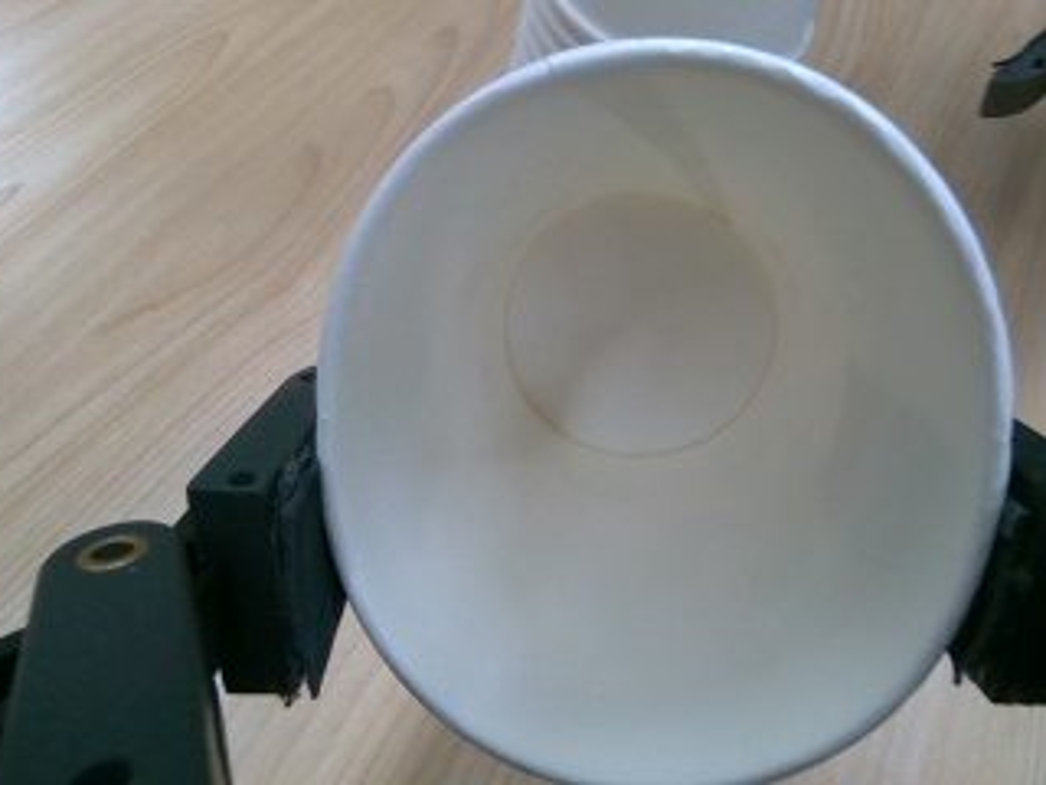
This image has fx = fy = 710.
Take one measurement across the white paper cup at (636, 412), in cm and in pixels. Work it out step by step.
Physical size: about 7.3 cm
Edge pixels: (321, 412), (1008, 412)
Size in the image = 1008 - 321 = 687 px
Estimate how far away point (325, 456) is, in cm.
7.9
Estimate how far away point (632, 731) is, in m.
0.082
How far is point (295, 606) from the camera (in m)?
0.074
